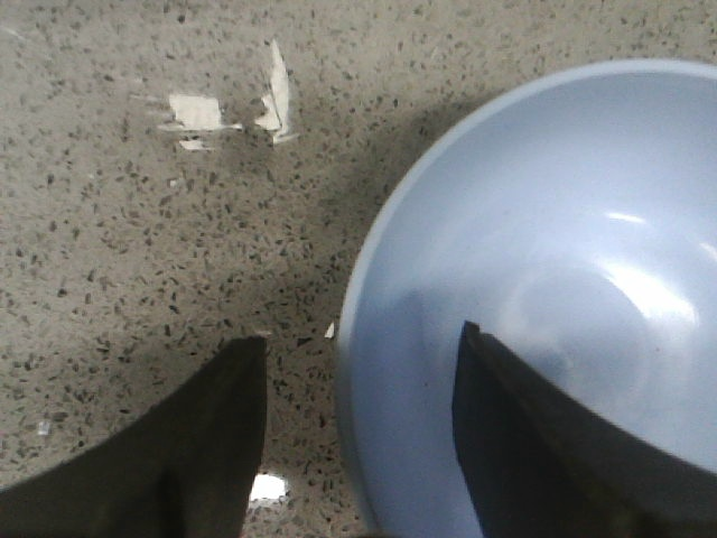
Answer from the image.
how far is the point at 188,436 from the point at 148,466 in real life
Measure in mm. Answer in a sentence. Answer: A straight line from the point at 148,466 to the point at 188,436 would be 8 mm long.
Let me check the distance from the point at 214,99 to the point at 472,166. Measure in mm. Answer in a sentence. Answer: The point at 214,99 and the point at 472,166 are 87 mm apart.
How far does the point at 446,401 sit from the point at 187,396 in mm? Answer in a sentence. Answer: A straight line from the point at 187,396 to the point at 446,401 would be 87 mm long.
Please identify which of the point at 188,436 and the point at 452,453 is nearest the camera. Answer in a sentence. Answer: For the point at 188,436 versus the point at 452,453, closer to the camera is the point at 188,436.
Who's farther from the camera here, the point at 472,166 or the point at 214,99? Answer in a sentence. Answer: As for the point at 472,166 and the point at 214,99, the farther away is the point at 214,99.
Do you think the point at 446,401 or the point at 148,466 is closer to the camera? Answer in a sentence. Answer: The point at 446,401 and the point at 148,466 differ in depth, and the closer of them is the point at 148,466.
